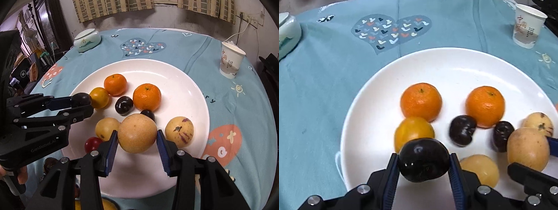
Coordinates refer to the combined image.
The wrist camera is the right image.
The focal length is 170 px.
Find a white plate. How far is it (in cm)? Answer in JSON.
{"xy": [478, 66], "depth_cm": 22.4}
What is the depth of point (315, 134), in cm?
18.3
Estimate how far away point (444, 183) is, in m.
0.156
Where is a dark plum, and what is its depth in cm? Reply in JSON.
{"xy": [424, 160], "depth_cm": 11.1}
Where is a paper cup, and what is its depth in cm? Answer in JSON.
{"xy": [529, 25], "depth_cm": 25.2}
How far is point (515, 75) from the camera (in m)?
0.210
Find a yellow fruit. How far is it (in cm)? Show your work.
Pixel: (413, 131)
Edge pixels: (393, 139), (430, 123)
Span in the image = √((430 - 393)² + (139 - 123)²) = 40 px
Physical span ≈ 3.6 cm
Depth = focal length × physical span / span in the image = 170 × 3.6 / 40 = 15.3 cm
